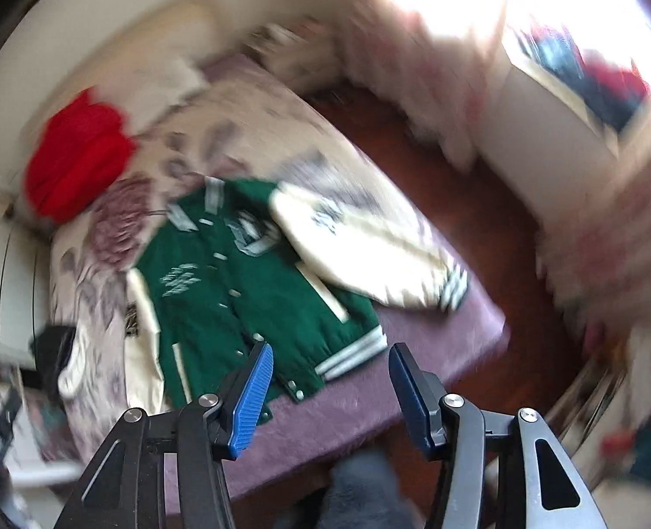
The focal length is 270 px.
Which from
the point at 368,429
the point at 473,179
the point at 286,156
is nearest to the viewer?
the point at 368,429

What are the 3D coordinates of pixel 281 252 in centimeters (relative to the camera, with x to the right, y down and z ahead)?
(-12.1, -3.4, 72.7)

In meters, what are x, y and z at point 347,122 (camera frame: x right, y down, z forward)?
(0.142, -0.942, 1.592)

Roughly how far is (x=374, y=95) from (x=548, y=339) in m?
1.919

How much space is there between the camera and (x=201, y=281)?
71.9cm

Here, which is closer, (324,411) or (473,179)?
(324,411)

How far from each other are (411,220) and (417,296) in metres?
0.226

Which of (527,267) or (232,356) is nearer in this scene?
(232,356)

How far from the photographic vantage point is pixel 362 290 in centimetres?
63.3

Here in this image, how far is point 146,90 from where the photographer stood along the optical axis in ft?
3.610

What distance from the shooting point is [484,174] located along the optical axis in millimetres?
1318

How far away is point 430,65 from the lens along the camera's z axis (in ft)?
3.459

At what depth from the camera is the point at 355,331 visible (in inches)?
23.43

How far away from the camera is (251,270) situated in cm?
71.5

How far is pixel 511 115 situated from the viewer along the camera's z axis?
91.1 centimetres

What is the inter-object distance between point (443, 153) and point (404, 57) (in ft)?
2.090

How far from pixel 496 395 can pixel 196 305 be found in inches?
49.01

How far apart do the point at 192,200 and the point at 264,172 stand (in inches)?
10.96

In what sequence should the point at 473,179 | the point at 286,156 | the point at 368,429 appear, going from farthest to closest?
the point at 473,179 > the point at 286,156 > the point at 368,429

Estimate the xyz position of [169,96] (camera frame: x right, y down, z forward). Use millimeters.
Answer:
(-890, -976, 1113)

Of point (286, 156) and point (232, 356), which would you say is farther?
point (286, 156)

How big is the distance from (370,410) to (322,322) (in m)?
0.236

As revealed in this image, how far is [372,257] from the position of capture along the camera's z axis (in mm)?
672
